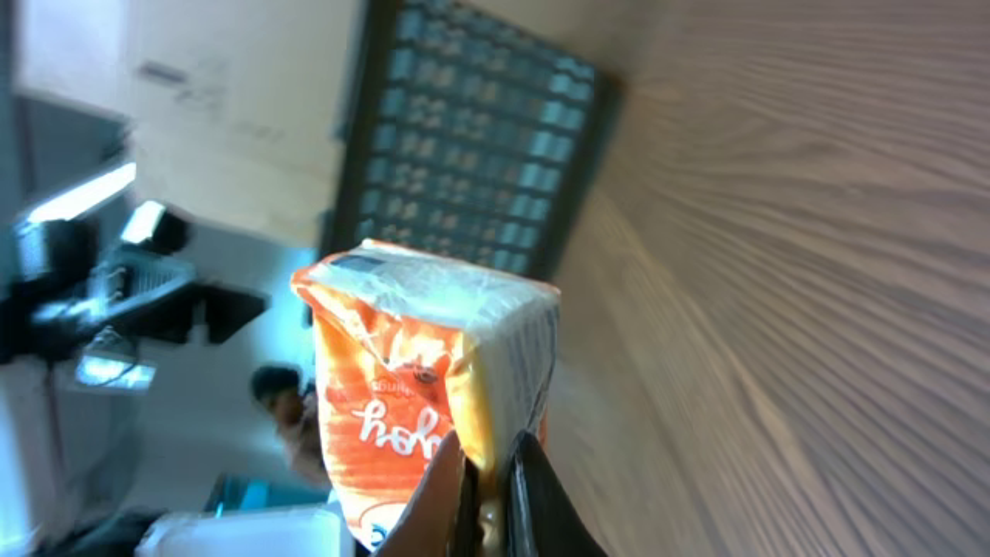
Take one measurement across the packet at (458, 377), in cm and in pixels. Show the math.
Real size ≈ 5.0 cm
Edge pixels: (319, 403), (555, 360)
Size in pixels = sqrt((555 - 319)^2 + (403 - 360)^2) = 240 px
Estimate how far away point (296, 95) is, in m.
0.800
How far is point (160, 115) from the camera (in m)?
0.794
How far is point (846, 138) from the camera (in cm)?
24.8
